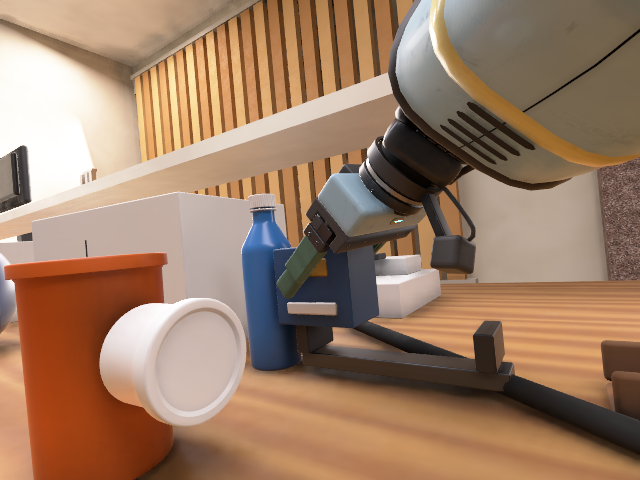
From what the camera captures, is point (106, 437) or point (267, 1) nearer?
point (106, 437)

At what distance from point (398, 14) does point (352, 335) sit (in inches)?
111.50

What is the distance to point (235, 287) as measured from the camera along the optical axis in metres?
0.54

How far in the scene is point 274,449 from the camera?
0.24 m

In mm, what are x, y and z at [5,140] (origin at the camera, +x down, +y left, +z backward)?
(-1010, 3194, -3667)

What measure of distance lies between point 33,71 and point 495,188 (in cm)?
478.1

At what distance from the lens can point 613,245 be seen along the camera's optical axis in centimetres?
198.4

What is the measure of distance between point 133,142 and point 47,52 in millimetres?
1241

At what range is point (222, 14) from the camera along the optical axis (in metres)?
3.88

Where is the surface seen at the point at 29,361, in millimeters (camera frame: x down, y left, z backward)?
(72, 172, -213)

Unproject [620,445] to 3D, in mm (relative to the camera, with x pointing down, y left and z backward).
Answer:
(118, -172, -207)

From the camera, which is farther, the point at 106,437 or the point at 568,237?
the point at 568,237

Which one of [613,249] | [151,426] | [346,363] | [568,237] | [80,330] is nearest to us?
[80,330]

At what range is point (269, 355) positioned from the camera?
398 millimetres

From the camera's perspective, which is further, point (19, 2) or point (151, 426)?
point (19, 2)

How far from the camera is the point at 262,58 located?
339.3 cm

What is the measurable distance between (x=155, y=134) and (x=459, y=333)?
15.567ft

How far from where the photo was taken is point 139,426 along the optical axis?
227 mm

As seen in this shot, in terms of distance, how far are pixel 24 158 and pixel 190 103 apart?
66.11 inches

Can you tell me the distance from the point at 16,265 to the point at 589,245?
270.0 centimetres

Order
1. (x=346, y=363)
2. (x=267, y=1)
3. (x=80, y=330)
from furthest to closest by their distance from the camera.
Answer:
(x=267, y=1)
(x=346, y=363)
(x=80, y=330)

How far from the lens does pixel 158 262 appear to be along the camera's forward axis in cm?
24.7

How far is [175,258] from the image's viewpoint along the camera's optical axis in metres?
0.46
